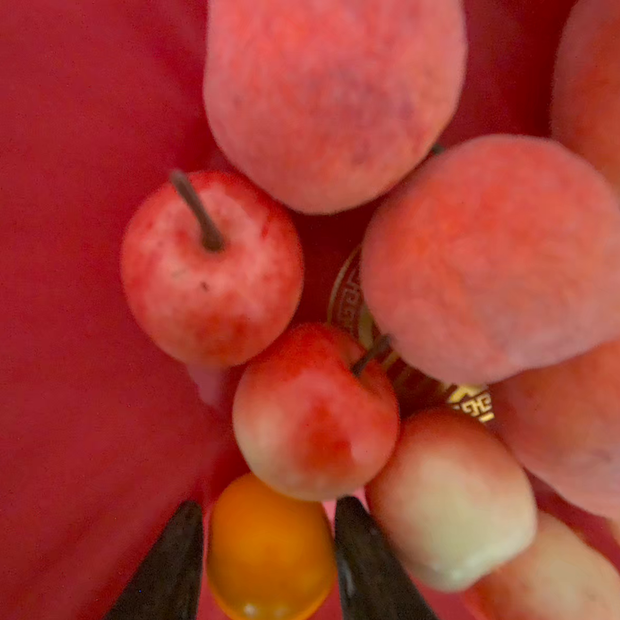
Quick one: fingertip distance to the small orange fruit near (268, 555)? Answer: Around 1.6 cm to the small orange fruit near (268, 555).
